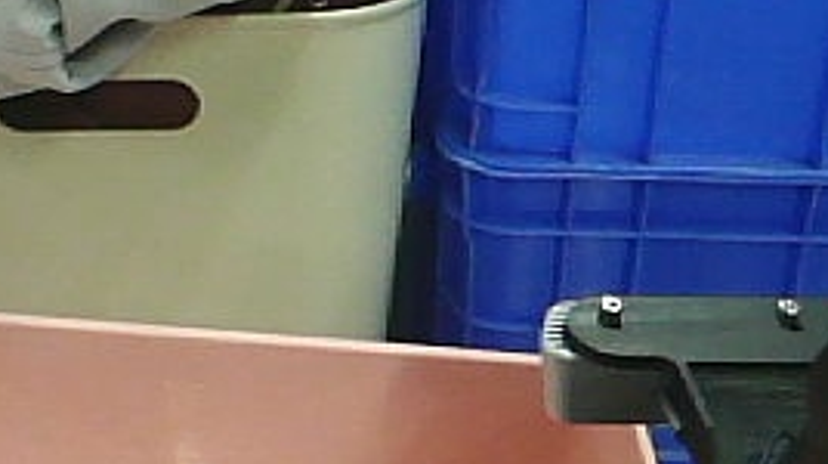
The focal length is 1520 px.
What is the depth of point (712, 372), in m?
0.363
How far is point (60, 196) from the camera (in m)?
0.589
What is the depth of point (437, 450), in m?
0.518
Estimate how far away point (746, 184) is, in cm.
59.2
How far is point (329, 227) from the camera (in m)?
0.601
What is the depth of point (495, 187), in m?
0.604
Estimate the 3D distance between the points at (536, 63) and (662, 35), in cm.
4.8
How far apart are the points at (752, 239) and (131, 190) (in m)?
0.249
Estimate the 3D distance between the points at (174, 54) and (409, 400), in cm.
15.6
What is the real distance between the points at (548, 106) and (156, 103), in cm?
15.1
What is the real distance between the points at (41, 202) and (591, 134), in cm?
21.6
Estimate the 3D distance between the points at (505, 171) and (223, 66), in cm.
11.9
